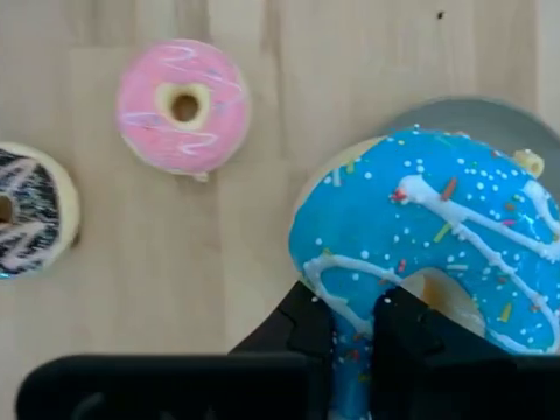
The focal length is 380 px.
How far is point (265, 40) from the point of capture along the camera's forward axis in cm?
25.8

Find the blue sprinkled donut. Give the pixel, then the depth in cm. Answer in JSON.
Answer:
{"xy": [431, 233], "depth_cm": 7.9}

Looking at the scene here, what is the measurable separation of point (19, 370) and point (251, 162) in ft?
0.70

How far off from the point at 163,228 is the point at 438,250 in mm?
216

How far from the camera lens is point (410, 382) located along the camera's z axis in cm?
6.0

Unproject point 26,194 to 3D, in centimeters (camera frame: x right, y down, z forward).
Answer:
(-14.8, -0.9, 22.9)

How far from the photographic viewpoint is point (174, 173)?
0.803ft

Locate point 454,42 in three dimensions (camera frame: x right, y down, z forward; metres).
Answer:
(0.125, -0.120, 0.261)

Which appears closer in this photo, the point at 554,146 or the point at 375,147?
the point at 375,147

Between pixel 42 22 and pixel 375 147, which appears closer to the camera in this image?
pixel 375 147

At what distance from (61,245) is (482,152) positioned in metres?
0.24

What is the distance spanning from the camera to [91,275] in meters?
0.26

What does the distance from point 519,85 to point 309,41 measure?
15.7 cm

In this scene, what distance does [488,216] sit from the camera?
80 mm

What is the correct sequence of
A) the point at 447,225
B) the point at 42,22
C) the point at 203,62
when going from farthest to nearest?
1. the point at 42,22
2. the point at 203,62
3. the point at 447,225

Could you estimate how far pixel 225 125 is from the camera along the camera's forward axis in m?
0.23

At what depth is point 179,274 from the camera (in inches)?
10.46

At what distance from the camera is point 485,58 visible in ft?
0.86
